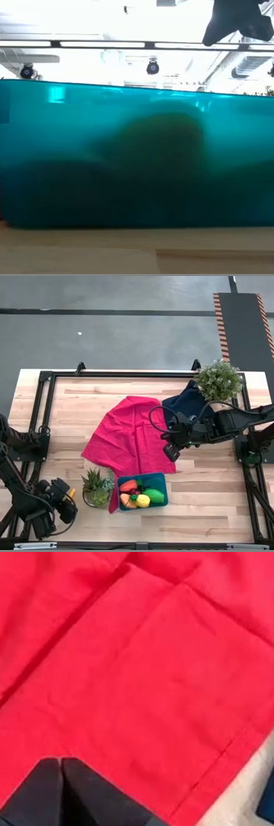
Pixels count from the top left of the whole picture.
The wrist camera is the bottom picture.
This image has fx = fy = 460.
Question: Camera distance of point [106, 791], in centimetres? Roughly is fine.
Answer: Around 9 centimetres.

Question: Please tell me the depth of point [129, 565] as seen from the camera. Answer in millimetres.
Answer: Around 333 millimetres.

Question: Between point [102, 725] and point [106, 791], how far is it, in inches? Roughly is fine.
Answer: Around 9 inches.

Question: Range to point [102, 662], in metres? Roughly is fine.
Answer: Around 0.32 metres.

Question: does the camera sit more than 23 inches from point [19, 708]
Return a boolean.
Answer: False

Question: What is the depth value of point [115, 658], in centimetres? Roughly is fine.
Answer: Around 32 centimetres.

